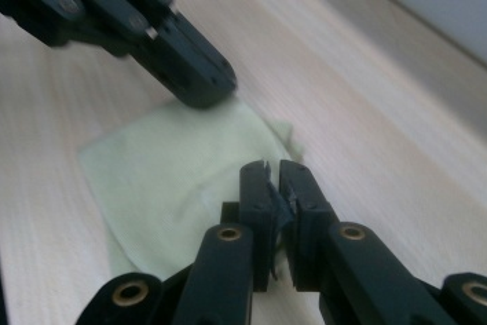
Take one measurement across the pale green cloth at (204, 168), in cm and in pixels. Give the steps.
Real span ≈ 10.1 cm
Edges: (105, 223), (288, 123)
Apparent span = √((288 − 105)² + (223 − 123)²) = 209 px
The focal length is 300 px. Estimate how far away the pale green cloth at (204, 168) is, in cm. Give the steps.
Depth = focal length × real span ÷ apparent span = 300 × 10.1 ÷ 209 = 14.5 cm
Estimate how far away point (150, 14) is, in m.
0.126
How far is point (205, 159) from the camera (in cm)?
14.2
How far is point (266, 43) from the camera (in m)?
0.180
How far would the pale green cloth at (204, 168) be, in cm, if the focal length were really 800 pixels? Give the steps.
Depth = focal length × real span ÷ apparent span = 800 × 10.1 ÷ 209 = 38.7 cm
